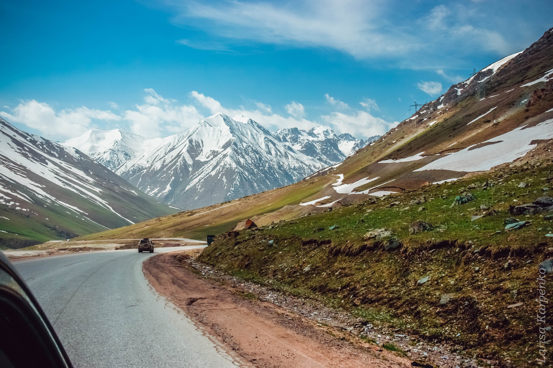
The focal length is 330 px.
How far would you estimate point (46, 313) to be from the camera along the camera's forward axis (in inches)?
480

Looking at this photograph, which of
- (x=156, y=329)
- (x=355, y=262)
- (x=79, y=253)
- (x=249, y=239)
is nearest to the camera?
(x=156, y=329)

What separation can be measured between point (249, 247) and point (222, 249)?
5377 millimetres

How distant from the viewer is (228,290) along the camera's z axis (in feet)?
60.1

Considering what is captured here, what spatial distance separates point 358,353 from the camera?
982cm

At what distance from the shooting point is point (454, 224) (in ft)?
56.9

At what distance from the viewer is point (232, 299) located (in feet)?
52.8

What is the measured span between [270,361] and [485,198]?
1855 cm

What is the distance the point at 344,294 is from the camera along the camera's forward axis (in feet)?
52.1

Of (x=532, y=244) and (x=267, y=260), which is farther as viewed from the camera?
(x=267, y=260)

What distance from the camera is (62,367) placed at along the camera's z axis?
2.63 m

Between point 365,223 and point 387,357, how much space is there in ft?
49.8

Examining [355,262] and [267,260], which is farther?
[267,260]

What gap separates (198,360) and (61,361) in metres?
6.20

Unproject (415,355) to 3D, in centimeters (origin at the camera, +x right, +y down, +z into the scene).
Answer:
(422, 520, 1008)

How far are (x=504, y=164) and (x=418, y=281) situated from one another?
37969 mm

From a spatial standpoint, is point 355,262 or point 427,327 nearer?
point 427,327

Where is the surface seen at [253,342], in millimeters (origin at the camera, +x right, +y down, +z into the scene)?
(-689, 4720, 9867)

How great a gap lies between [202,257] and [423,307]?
27471 millimetres

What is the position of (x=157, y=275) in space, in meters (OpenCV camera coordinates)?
(-8.02, 6.17, 22.47)

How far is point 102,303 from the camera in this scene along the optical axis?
42.1ft

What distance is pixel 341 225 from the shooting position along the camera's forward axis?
2609cm

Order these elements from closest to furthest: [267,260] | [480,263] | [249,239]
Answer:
[480,263]
[267,260]
[249,239]
